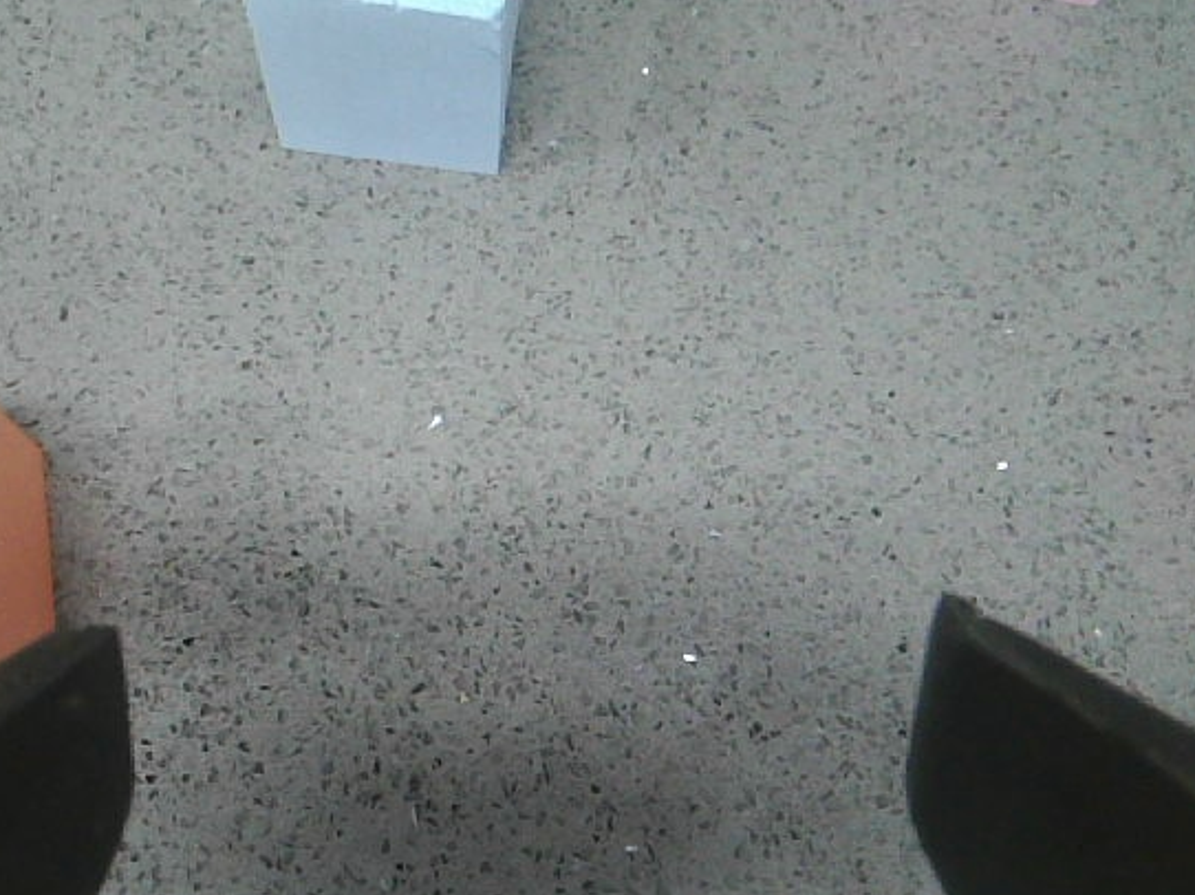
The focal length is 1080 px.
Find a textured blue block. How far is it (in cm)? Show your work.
Position in the image: (382, 56)
Edge pixels: (263, 67), (510, 67)
Size in pixels = 510 - 263 = 247 px
Real size: about 6.1 cm
Distance from the camera = focal length * real size / size in pixels = 1080 * 6.1 / 247 = 26.7 cm
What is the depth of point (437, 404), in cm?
27.3
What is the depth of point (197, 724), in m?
0.24
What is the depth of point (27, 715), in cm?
8.0
